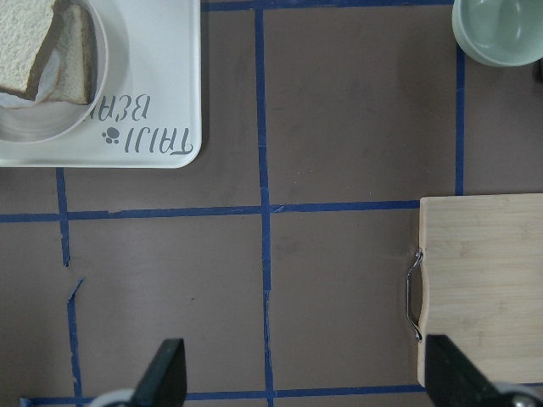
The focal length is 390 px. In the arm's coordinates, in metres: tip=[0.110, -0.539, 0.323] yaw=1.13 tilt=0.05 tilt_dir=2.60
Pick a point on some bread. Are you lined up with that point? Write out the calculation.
Bread: pixel (74, 88)
Where the gripper would land: (282, 239)
Gap right in the image ~ -0.233 m
Gap up in the image ~ 0.178 m
Image right, in the arm's axes = (cos(yaw), sin(yaw)) = (cos(1.13), sin(1.13)) = (0.427, 0.904)
Image up, in the arm's axes = (-sin(yaw), cos(yaw)) = (-0.904, 0.427)
Move = gap right * image right + gap up * image up = -0.233 * (0.427, 0.904) + 0.178 * (-0.904, 0.427) = (-0.260, -0.135) m
Target = tip + move = (0.110, -0.539) + (-0.260, -0.135) = (-0.150, -0.674) m
Length of the move = sqrt((-0.260)**2 + (-0.135)**2) = 0.293 m
Lined up (within 0.02 m)? 0.293 >= 0.02, so no
